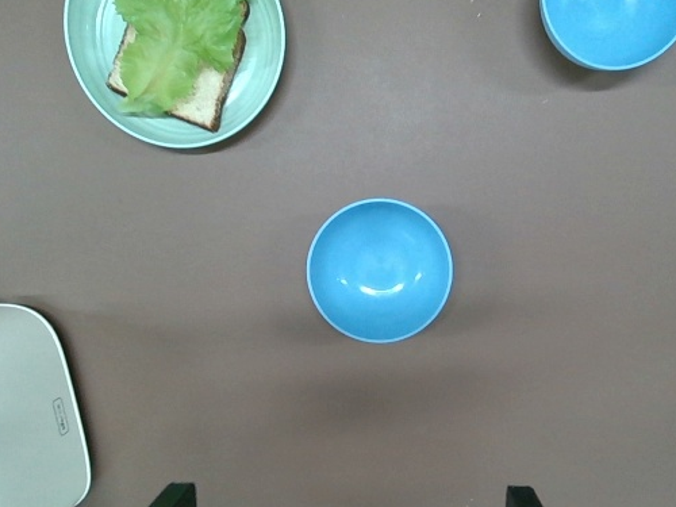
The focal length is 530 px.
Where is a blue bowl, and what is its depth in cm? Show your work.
Pixel: (380, 269)
Opposite edges: (307, 271), (452, 271)
Size in the image = 452 - 307 = 145 px
True size ~ 13.5 cm
Depth = focal length * true size / size in the image = 530 * 13.5 / 145 = 49.3 cm
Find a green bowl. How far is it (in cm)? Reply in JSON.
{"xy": [92, 22], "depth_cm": 48.4}
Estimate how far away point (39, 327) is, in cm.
52.3
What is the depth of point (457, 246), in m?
0.534
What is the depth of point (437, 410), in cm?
56.5
